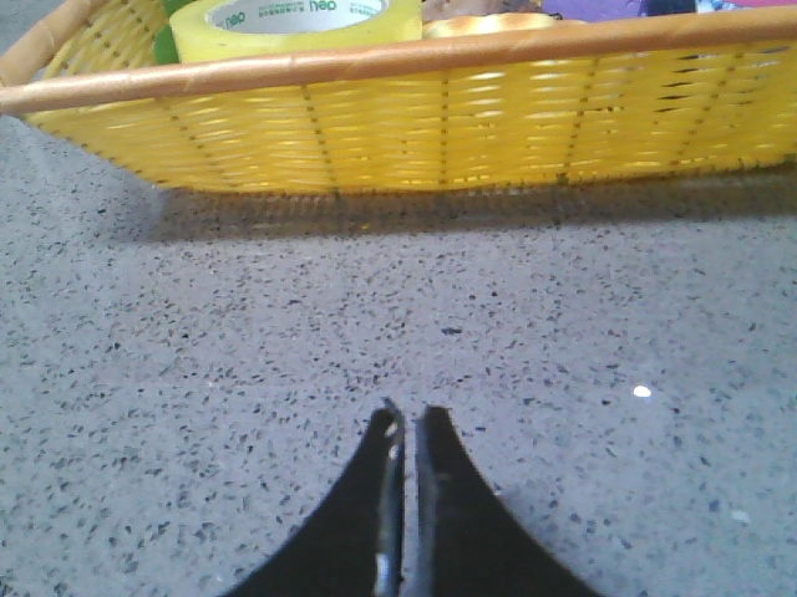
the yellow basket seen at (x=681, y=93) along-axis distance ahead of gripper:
105 millimetres.
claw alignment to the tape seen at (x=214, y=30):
76 millimetres to the left, 81 millimetres up.
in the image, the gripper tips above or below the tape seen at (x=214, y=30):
Below.
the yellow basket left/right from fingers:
90 millimetres to the right.
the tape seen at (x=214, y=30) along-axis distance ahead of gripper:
177 millimetres.
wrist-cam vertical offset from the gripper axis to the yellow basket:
59 millimetres up.
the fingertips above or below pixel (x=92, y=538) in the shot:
Above.
